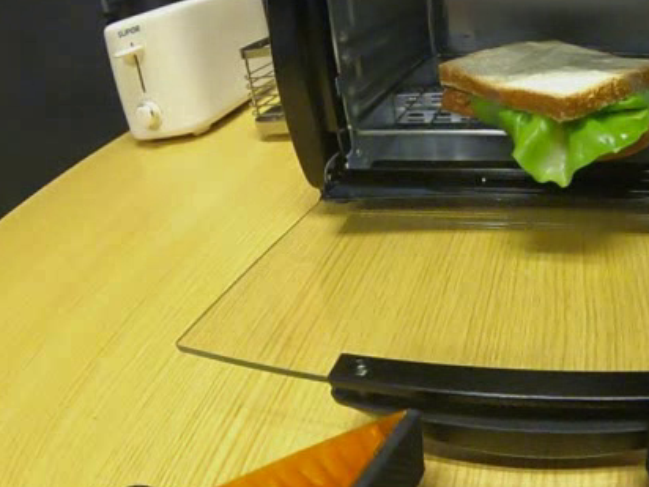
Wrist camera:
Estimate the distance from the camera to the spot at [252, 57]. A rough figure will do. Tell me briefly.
Estimated at 436 millimeters.
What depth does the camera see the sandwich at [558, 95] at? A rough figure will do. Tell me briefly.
It's about 202 millimeters away.
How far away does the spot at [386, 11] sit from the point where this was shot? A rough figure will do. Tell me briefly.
I'd say 311 millimeters.
